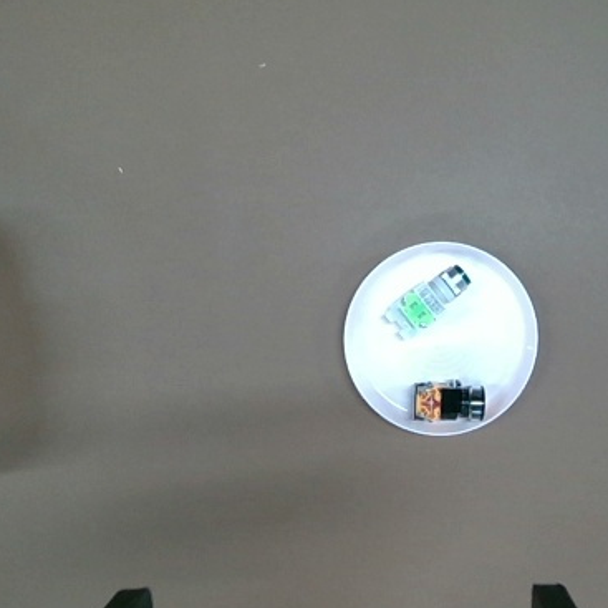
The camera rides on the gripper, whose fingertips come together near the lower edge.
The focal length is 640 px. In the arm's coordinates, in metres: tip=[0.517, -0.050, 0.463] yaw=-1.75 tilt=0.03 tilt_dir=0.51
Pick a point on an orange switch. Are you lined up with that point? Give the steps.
Orange switch: at (444, 401)
Going straight down, the gripper lands at: (377, 381)
Offset right in the image: about 0.063 m
Offset up in the image: about -0.018 m
Image right, in the arm's axes = (cos(yaw), sin(yaw)) = (cos(-1.75), sin(-1.75)) = (-0.178, -0.984)
Image up, in the arm's axes = (-sin(yaw), cos(yaw)) = (0.984, -0.178)
Move = offset right * image right + offset up * image up = 0.063 * (-0.178, -0.984) + (-0.018) * (0.984, -0.178) = (-0.029, -0.059) m
Target = tip + move = (0.517, -0.050) + (-0.029, -0.059) = (0.488, -0.109) m
Distance to move = sqrt((-0.029)^2 + (-0.059)^2) = 0.066 m
Lined up (within 0.02 m)? 0.066 >= 0.02, so no
